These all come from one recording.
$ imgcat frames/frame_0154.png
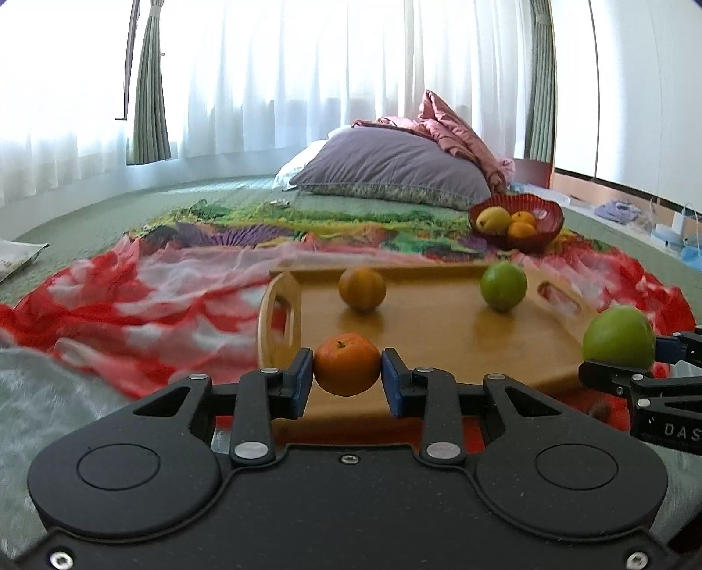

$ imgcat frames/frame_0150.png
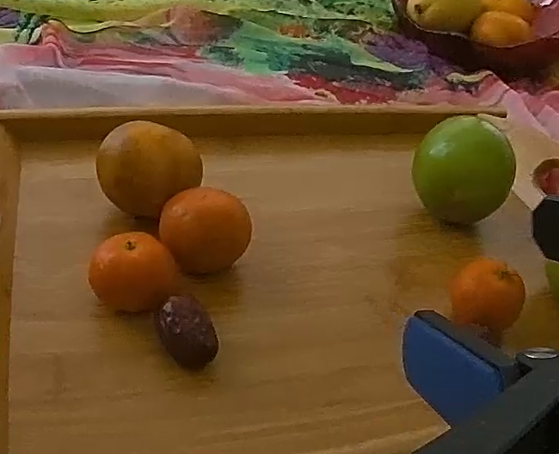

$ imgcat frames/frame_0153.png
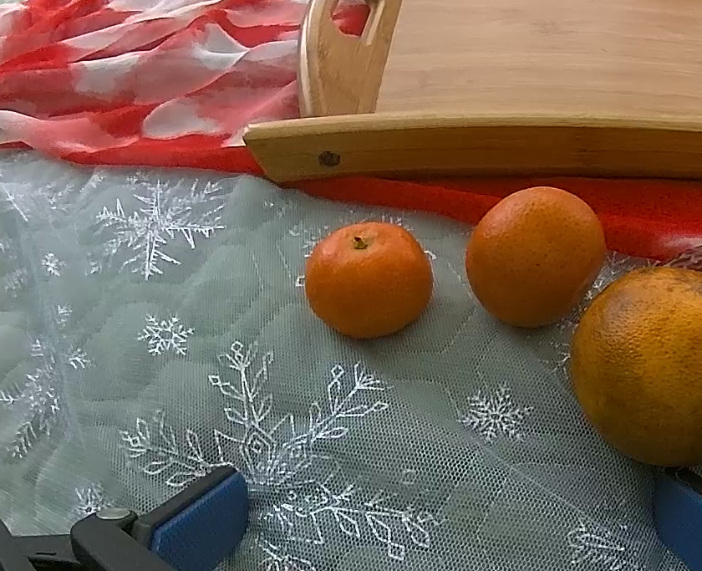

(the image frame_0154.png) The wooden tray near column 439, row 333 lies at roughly 31.8 centimeters from the camera.
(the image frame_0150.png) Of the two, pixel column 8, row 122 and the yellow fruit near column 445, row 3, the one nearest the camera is pixel column 8, row 122.
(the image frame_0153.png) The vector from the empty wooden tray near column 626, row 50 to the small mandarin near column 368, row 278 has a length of 20.8 centimeters.
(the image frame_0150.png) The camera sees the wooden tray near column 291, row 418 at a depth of 23.3 centimeters.
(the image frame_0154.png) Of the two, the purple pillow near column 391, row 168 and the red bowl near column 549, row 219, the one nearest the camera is the red bowl.
